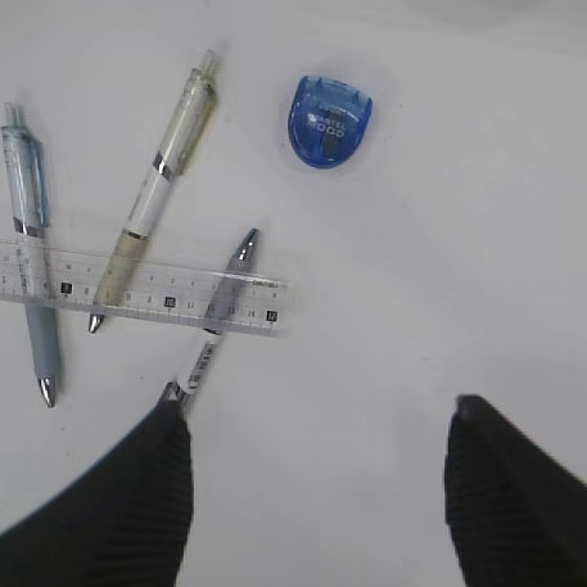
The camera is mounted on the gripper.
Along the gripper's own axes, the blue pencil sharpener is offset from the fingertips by 1 cm to the right, 2 cm up and 20 cm forward.
